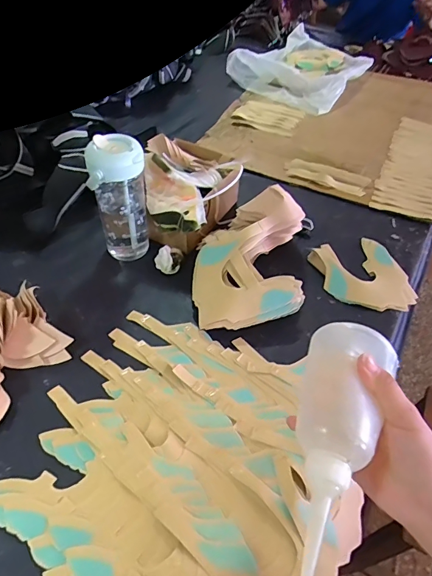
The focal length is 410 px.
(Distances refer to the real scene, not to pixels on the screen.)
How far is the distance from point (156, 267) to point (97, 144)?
22.5 cm

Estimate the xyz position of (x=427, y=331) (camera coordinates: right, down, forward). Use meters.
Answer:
(0.891, 0.183, 1.715)

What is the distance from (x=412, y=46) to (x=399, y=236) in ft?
3.664

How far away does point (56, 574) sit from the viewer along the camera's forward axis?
43.1cm

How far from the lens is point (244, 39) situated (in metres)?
1.673

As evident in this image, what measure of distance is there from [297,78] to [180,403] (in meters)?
1.078

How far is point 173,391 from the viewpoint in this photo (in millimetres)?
578

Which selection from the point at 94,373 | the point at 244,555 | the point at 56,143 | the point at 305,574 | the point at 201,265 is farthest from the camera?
the point at 56,143

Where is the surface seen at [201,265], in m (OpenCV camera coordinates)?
(-0.025, -0.039, 0.701)

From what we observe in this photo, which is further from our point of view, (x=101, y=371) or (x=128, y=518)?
(x=101, y=371)

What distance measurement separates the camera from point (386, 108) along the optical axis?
1139 mm

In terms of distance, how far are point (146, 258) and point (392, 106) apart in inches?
33.88

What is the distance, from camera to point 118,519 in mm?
467

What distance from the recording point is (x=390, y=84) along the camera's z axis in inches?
47.50

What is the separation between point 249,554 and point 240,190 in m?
0.676

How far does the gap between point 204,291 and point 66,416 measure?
0.280 m

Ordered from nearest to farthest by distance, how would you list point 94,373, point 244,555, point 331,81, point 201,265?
1. point 244,555
2. point 94,373
3. point 201,265
4. point 331,81

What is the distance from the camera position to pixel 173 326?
0.660m

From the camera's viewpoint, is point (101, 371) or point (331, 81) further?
point (331, 81)

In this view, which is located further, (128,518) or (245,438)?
(245,438)

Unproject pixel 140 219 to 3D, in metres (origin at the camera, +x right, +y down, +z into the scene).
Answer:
(-0.130, -0.118, 0.704)

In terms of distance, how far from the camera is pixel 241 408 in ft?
1.850

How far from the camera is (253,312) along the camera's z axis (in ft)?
2.102
